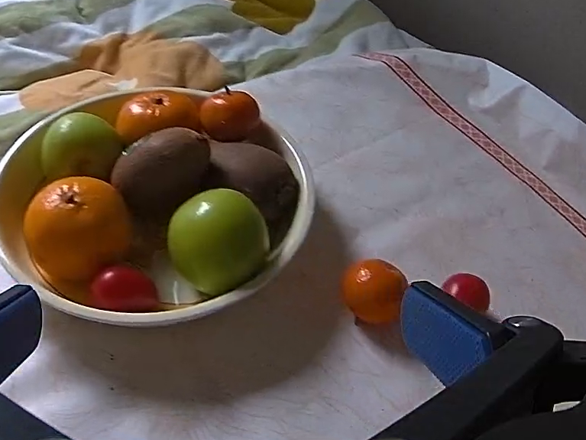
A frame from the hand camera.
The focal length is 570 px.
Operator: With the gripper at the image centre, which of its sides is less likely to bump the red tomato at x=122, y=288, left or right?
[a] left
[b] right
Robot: [b] right
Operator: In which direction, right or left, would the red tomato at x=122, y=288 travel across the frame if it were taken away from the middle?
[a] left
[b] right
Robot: [a] left
